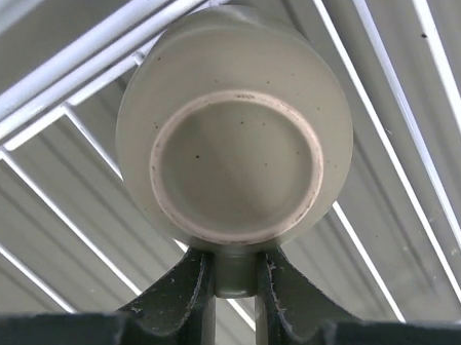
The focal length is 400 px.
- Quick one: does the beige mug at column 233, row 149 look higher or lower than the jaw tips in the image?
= higher
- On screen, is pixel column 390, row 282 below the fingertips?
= yes
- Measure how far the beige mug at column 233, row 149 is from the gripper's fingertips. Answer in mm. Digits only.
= 55
